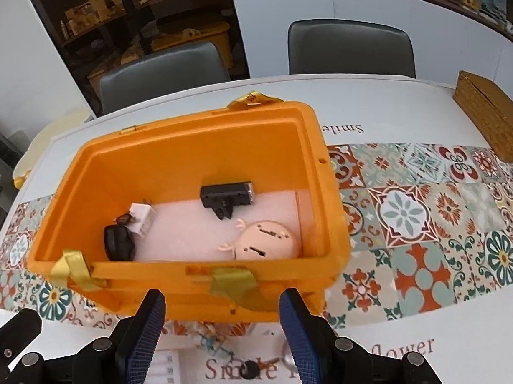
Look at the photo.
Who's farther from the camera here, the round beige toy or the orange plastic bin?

the round beige toy

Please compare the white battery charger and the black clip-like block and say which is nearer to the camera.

the white battery charger

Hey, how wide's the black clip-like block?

0.047 m

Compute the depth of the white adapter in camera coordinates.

0.353 m

